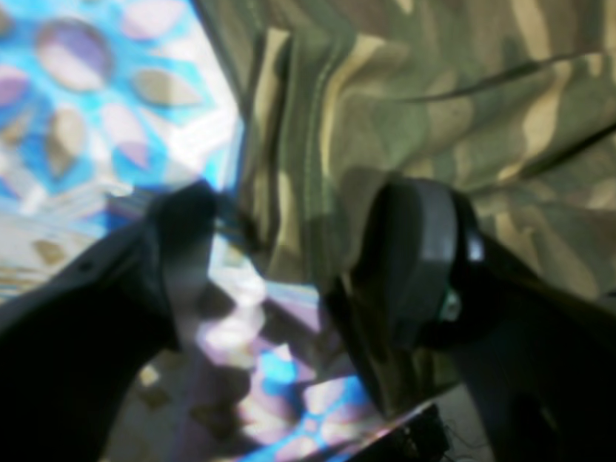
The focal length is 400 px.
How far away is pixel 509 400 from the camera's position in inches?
2.97

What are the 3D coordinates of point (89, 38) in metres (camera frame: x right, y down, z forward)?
(-0.051, -0.045, 0.093)

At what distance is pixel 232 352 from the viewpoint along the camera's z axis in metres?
0.12

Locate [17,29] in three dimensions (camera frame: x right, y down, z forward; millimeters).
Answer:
(-64, -44, 88)

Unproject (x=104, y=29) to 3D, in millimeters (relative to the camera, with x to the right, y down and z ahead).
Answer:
(-47, -47, 93)

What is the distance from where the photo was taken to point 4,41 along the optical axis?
3.47 inches

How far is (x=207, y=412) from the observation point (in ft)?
0.41

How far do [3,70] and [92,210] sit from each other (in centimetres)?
3.6

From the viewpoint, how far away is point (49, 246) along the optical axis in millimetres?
103

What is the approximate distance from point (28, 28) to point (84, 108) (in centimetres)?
1.9

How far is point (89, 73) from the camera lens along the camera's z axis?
0.314 ft

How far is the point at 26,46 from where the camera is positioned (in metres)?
0.09

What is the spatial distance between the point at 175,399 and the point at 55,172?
0.240ft

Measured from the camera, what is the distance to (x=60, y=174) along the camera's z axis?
0.328 ft

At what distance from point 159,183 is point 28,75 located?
1.47 inches

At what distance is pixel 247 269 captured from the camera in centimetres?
12.1
